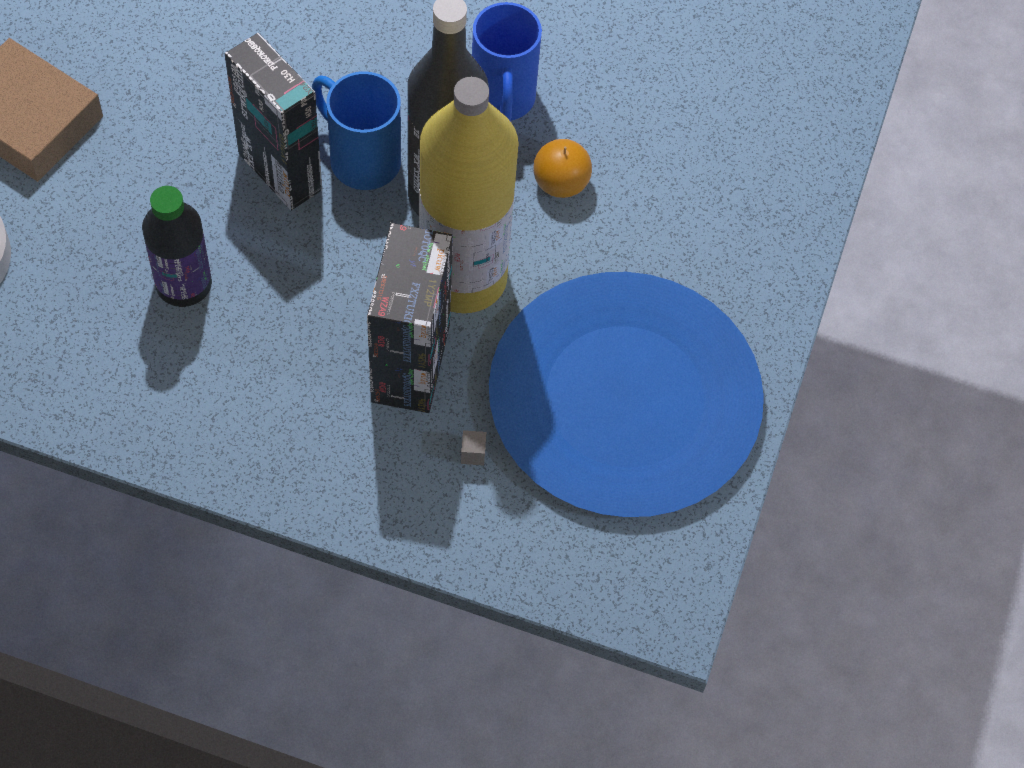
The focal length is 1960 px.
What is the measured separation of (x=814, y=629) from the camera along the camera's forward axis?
2.457 meters

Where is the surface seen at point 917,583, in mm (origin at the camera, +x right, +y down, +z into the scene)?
(515, 254, 2492)

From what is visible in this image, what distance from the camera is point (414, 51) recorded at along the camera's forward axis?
2081 millimetres

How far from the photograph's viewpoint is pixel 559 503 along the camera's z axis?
1.848 metres

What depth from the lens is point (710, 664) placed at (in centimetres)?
178.1

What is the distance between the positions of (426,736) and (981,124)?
120.5 centimetres

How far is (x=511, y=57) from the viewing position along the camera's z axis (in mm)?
1948

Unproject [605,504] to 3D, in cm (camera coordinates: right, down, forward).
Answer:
(8.7, 11.3, 183.5)

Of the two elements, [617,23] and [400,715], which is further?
[400,715]

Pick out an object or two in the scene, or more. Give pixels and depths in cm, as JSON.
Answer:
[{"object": "mug", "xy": [362, 110], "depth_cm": 199.4}]

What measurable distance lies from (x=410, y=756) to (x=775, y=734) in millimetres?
445

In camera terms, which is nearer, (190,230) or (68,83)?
(190,230)

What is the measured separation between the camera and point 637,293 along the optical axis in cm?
194.3

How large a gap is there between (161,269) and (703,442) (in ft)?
1.781

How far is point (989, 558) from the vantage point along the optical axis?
2.512 m

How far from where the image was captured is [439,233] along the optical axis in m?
1.777

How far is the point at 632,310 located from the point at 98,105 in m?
0.585
